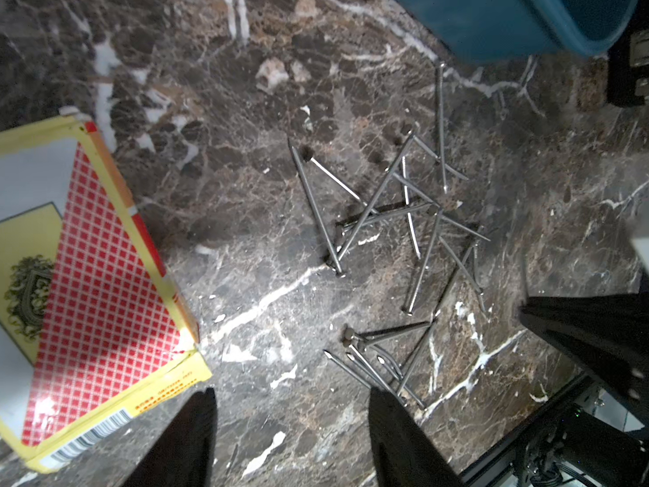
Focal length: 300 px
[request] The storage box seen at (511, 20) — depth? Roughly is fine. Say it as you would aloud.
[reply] Fifteen centimetres
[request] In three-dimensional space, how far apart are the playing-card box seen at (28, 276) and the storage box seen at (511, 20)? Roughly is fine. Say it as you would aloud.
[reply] Twenty-two centimetres
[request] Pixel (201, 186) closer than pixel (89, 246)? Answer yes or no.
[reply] No
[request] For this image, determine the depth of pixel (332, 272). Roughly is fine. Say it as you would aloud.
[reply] Eighteen centimetres
